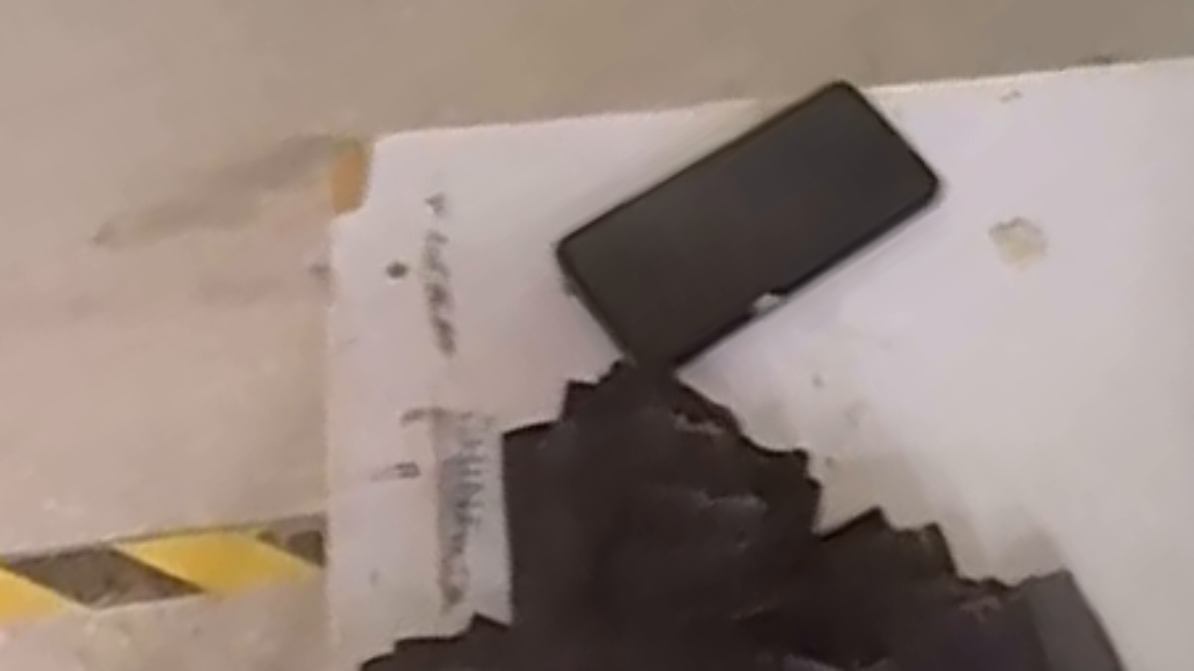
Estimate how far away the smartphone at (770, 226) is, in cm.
72.7
